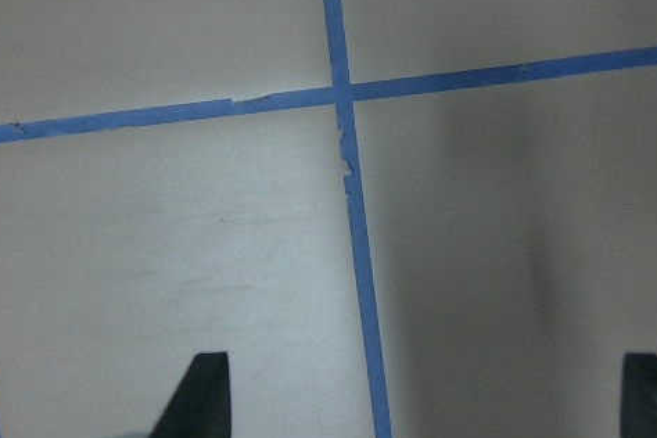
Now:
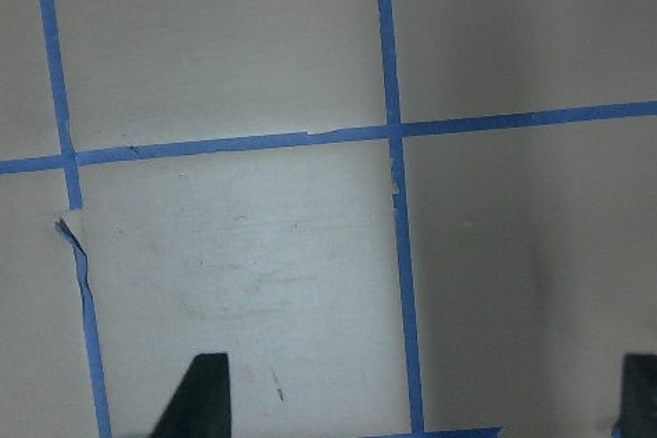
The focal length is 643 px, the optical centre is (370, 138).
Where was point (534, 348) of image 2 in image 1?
[536, 376]
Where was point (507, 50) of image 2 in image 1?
out of view
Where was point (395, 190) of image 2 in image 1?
[347, 171]
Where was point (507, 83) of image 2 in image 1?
[487, 27]
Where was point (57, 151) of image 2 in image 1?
out of view
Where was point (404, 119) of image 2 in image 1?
[354, 79]
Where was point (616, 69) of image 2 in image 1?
[631, 3]
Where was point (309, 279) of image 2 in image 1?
[242, 288]
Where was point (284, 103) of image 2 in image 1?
[203, 63]
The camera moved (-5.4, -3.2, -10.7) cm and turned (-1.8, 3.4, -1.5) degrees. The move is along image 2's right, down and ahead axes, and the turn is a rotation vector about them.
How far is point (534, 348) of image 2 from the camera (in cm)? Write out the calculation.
Match in image 1: (536, 376)
Lens distortion: small
Without the rotation = (536, 376) rotated by (1.8, -3.4, 1.5) degrees = (488, 354)
Disparity in x = 488 − 534 = -46 px
Pixels from centre = 488 − 370 = 118 px
Depth = (focal length × move right − pixels from centre × move ahead) / disparity = (643 × (-5.4) − 118 × (-10.7)) / (-46) = (-3472.2 − (-1262.6)) / (-46) = -2209.6 / (-46) = 48.0 cm
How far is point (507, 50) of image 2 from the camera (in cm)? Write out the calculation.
Match in image 1: out of view, so can't triangulate
Depth ≈ 46.2 cm
